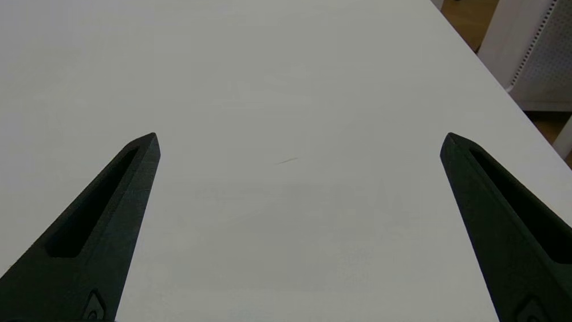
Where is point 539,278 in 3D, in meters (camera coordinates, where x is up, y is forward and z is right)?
(-0.027, 0.087, 0.058)

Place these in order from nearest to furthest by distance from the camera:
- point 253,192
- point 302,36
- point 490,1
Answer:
point 253,192 → point 302,36 → point 490,1

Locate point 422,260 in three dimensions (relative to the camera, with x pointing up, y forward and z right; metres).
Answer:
(-0.074, 0.282, 0.102)

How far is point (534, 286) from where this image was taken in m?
0.09

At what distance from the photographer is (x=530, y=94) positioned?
1.53 metres

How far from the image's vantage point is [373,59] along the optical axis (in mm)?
469

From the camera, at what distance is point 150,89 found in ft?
1.34

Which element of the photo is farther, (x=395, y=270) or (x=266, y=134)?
(x=266, y=134)

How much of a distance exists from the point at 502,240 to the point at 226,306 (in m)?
0.20

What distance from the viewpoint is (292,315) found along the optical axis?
0.25 meters

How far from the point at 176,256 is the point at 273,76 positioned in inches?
9.61

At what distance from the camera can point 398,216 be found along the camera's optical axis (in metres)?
0.31

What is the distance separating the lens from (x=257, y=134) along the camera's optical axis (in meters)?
0.36

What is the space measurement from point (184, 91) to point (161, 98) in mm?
26

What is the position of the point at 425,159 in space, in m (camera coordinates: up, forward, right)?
(0.001, 0.354, 0.130)

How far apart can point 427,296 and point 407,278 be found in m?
0.02

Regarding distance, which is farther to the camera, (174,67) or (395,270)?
(174,67)

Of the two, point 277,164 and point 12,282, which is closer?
point 12,282

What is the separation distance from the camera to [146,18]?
529 mm

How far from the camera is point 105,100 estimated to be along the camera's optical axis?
393 millimetres

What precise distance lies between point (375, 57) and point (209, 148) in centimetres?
25.3

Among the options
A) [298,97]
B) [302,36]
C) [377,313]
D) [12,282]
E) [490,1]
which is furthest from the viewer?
[490,1]

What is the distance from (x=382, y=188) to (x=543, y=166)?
0.16 meters
